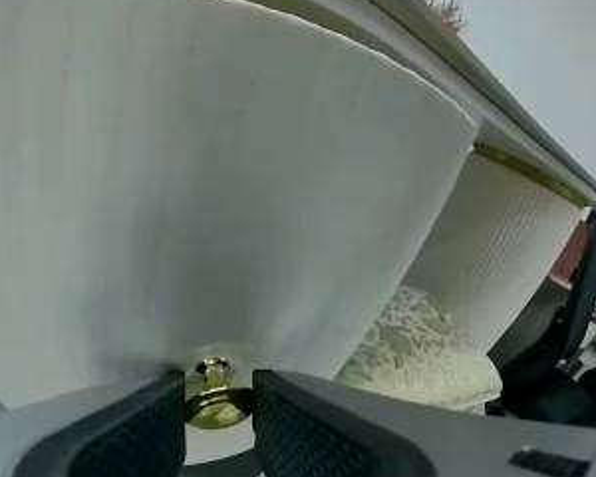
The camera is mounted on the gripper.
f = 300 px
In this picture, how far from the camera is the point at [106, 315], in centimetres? 8.1 cm from the camera.
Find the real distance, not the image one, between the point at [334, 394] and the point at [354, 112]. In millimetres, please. ~82 mm
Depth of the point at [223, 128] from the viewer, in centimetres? The point at [223, 128] sits about 6.7 cm away.
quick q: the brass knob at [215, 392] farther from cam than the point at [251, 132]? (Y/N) Y.
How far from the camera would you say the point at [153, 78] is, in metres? 0.054 m from the camera.
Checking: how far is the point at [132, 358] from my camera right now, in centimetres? That's 8.9 cm.
